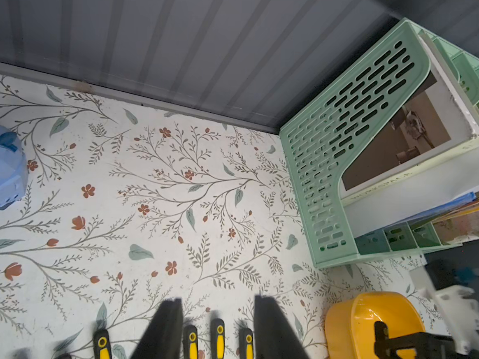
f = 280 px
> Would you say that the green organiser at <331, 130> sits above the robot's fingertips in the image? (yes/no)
yes
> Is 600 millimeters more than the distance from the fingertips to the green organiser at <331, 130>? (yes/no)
yes
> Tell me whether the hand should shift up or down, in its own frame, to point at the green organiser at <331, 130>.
down
